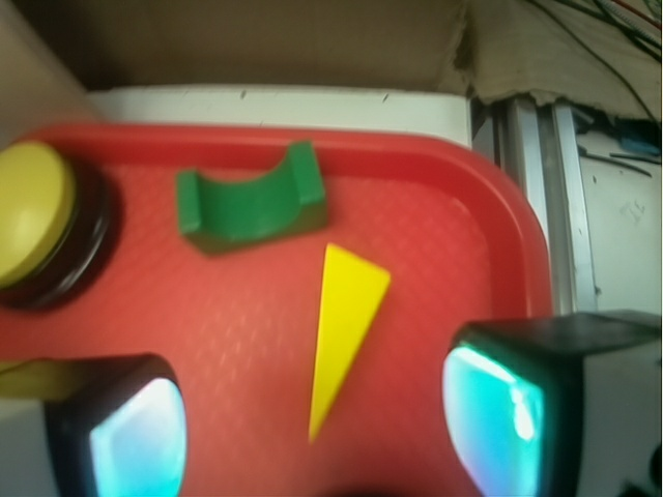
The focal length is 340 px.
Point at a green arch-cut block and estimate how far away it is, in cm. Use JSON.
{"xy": [253, 203], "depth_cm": 15.8}
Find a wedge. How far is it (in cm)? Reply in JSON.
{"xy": [343, 322], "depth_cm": 12.2}
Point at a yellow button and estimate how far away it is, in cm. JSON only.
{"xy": [30, 211], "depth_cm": 14.5}
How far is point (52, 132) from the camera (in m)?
0.178
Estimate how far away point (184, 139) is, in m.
0.172
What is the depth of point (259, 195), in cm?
15.9
